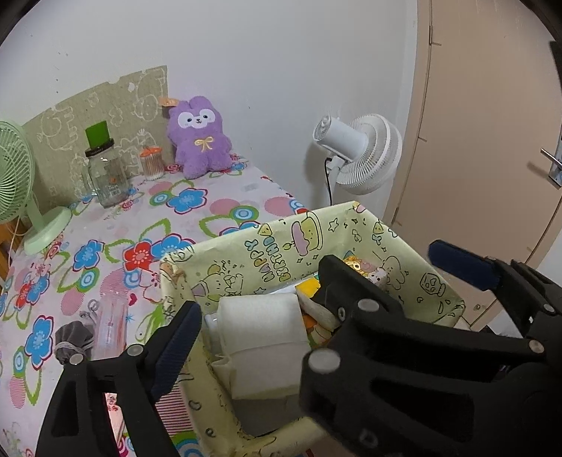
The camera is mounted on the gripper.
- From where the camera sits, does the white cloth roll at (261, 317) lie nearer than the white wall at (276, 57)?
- Yep.
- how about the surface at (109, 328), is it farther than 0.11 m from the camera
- Yep.
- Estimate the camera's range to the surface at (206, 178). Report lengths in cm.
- Around 48.5 cm.
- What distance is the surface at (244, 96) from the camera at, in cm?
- Around 57.5 cm.
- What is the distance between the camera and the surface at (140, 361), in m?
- Around 0.059 m.
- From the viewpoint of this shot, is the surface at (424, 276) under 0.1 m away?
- Nope.
